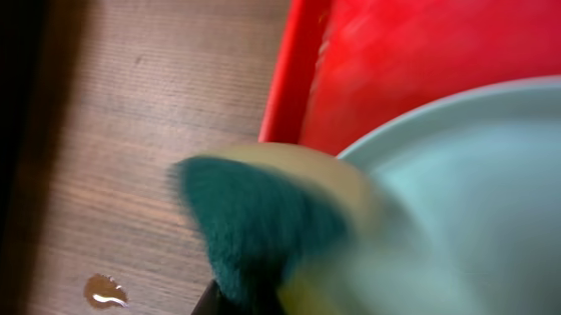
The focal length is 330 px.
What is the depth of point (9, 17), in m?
0.15
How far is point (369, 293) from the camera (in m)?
0.12
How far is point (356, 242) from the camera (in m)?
0.12
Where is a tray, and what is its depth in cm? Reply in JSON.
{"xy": [380, 55], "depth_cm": 12.7}
